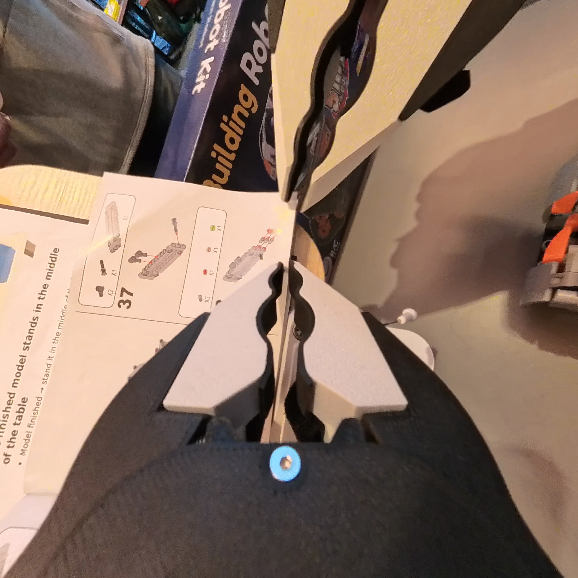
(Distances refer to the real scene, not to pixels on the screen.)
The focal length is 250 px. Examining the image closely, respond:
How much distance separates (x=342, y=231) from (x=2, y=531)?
0.359m

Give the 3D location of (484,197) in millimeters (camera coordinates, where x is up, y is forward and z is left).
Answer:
(91, 250, -194)

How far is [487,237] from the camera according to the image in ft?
0.793

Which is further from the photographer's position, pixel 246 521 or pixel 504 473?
pixel 504 473

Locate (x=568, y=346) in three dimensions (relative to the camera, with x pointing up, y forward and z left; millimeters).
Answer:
(-45, 194, -216)

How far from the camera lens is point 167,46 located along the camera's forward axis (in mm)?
3419

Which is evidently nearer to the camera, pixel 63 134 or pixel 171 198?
pixel 171 198

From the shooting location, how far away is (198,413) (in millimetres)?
62

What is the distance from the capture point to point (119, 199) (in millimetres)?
156

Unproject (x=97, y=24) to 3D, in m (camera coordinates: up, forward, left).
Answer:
(0.547, 0.519, 0.397)

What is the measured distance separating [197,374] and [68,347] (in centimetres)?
12.4

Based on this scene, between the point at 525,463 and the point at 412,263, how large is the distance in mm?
191

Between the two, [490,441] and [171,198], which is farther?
[490,441]

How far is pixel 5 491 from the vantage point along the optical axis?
0.427ft

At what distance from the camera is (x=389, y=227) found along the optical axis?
0.307m

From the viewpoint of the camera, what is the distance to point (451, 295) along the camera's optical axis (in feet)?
0.823

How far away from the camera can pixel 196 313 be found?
14.9 cm

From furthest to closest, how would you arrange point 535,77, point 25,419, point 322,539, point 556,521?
point 535,77 → point 556,521 → point 25,419 → point 322,539

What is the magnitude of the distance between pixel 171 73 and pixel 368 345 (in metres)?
0.850

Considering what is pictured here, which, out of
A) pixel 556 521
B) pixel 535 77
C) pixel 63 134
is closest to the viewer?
pixel 556 521

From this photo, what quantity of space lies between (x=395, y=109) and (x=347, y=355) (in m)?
0.100

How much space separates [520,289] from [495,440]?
130mm

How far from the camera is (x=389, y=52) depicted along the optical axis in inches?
3.71
